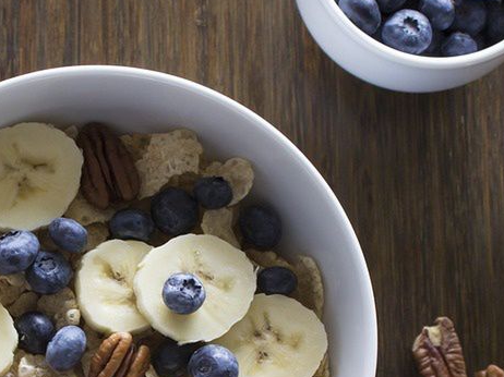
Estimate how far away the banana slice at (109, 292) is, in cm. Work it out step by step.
Endpoints: (113, 239), (113, 333)
True size ≈ 2.7 cm
Size in the image = 333 − 239 = 94 px
Focal length ≈ 2320 px
Depth = focal length × true size / size in the image = 2320 × 2.7 / 94 = 66.6 cm
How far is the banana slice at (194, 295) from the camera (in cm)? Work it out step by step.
Endpoints: (132, 286), (256, 286)
True size ≈ 3.5 cm
Size in the image = 256 − 132 = 124 px
Depth = focal length × true size / size in the image = 2320 × 3.5 / 124 = 65.5 cm
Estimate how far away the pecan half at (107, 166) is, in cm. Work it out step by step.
Endpoints: (102, 124), (102, 209)
True size ≈ 2.5 cm
Size in the image = 209 − 124 = 85 px
Depth = focal length × true size / size in the image = 2320 × 2.5 / 85 = 68.2 cm
